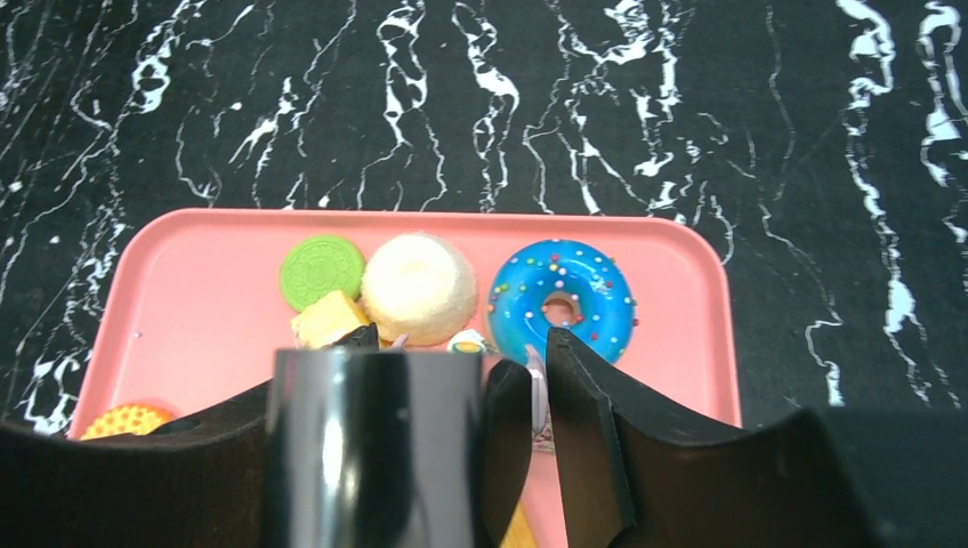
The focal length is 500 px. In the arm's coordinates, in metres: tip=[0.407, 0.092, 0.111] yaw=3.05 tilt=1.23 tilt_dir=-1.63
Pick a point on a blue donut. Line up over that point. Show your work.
Blue donut: pixel (559, 267)
Spot straight below the gripper: (482, 384)
Error right in the image ≈ 0.037 m
Error up in the image ≈ 0.046 m
Image right, in the arm's axes = (cos(yaw), sin(yaw)) = (cos(3.05), sin(3.05)) = (-0.996, 0.091)
Image up, in the arm's axes = (-sin(yaw), cos(yaw)) = (-0.091, -0.996)
Move = error right × image right + error up × image up = 0.037 × (-0.996, 0.091) + 0.046 × (-0.091, -0.996) = (-0.041, -0.042) m
Target = tip + move = (0.407, 0.092) + (-0.041, -0.042) = (0.366, 0.050) m
Length of the move = √((-0.041)² + (-0.042)²) = 0.059 m
Lined up already (within 0.02 m)? 0.059 ≥ 0.02, so no
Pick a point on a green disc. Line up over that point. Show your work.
Green disc: pixel (321, 268)
Spot straight below the gripper: (482, 384)
Error right in the image ≈ -0.081 m
Error up in the image ≈ 0.058 m
Image right, in the arm's axes = (cos(yaw), sin(yaw)) = (cos(3.05), sin(3.05)) = (-0.996, 0.091)
Image up, in the arm's axes = (-sin(yaw), cos(yaw)) = (-0.091, -0.996)
Move = error right × image right + error up × image up = -0.081 × (-0.996, 0.091) + 0.058 × (-0.091, -0.996) = (0.075, -0.065) m
Target = tip + move = (0.407, 0.092) + (0.075, -0.065) = (0.482, 0.027) m
Length of the move = √(0.075² + (-0.065)²) = 0.099 m
Lined up already (within 0.02 m)? 0.099 ≥ 0.02, so no
